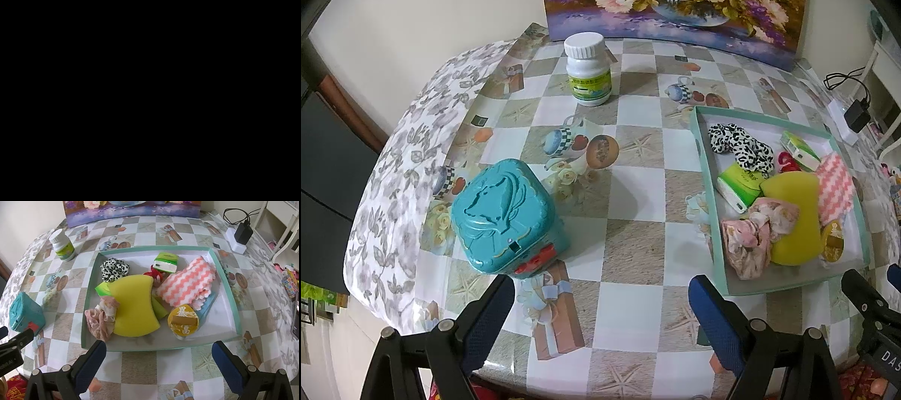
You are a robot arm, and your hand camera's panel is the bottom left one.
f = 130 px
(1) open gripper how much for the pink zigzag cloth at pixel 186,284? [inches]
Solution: 2.9
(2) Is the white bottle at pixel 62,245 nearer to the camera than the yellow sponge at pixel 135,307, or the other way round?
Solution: yellow sponge
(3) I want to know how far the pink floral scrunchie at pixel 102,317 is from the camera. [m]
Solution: 0.190
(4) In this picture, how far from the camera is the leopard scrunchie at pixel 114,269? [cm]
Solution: 23.5
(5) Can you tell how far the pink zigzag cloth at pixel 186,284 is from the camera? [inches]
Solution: 8.4
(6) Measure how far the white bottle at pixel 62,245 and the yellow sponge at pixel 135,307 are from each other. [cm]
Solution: 29.7
